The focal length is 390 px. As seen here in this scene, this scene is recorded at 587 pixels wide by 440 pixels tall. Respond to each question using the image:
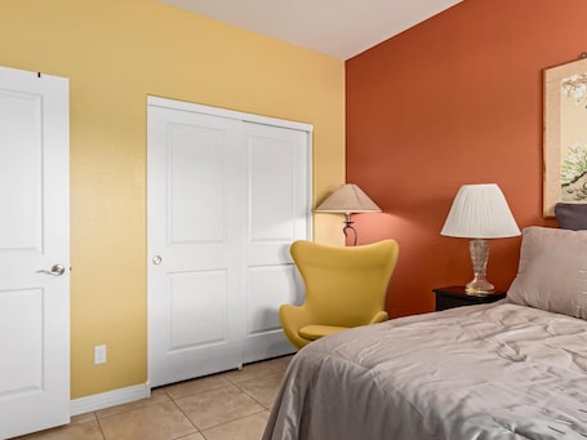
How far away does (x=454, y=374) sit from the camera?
1.06 m

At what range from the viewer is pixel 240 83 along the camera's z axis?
310 centimetres

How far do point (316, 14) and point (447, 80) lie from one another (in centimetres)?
108

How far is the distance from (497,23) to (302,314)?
7.70 ft

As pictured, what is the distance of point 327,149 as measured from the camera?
3.66m

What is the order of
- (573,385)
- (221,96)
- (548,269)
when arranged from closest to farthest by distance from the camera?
1. (573,385)
2. (548,269)
3. (221,96)

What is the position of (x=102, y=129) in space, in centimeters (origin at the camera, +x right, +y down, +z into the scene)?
(-124, -59, 243)

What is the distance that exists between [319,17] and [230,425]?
114 inches

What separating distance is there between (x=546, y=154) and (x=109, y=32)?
2.82 metres

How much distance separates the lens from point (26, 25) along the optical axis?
218 cm

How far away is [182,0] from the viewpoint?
8.77 ft

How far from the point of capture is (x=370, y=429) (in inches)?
42.0

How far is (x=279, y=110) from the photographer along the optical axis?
333cm

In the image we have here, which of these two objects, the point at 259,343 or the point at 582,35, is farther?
the point at 259,343

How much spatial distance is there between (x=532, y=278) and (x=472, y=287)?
549 mm

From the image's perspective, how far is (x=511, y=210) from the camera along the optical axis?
255cm

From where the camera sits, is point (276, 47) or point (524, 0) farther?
point (276, 47)

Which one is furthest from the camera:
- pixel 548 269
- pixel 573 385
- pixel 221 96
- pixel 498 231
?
pixel 221 96

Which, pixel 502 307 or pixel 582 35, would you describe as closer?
pixel 502 307

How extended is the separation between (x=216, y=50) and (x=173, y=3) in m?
0.43

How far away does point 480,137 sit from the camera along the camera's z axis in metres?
2.74

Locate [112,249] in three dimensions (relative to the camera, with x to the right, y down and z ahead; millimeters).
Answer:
(-1189, 195, 2457)

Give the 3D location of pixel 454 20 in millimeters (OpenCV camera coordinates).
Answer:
(1146, -1435, 2883)
